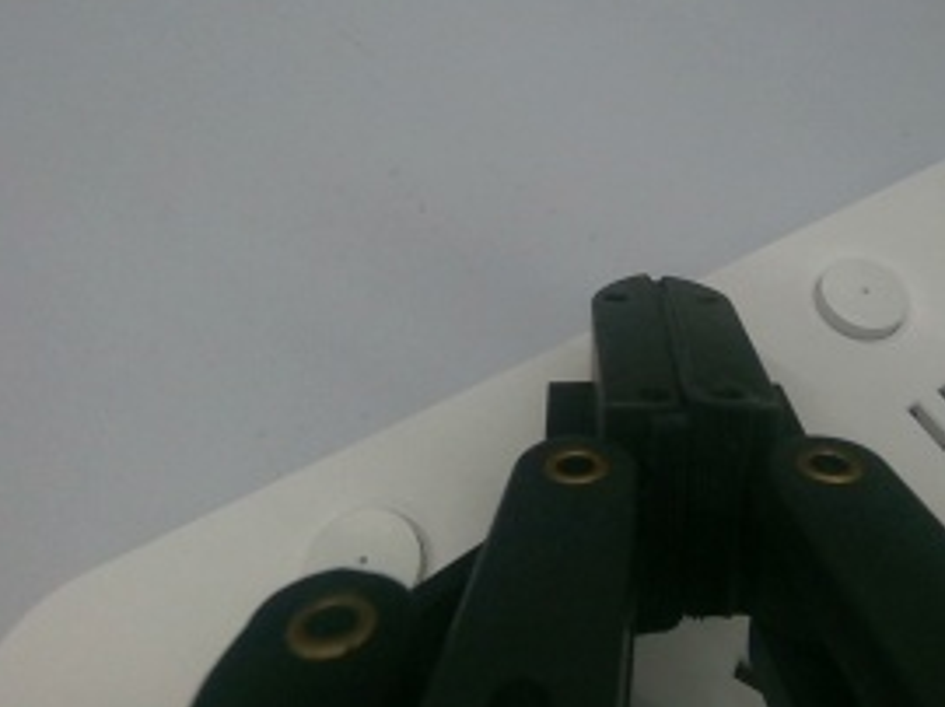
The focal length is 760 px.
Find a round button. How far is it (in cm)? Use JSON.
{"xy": [862, 299], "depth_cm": 12.0}
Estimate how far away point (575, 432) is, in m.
0.085
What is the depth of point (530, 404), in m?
0.104
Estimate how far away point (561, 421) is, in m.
0.089
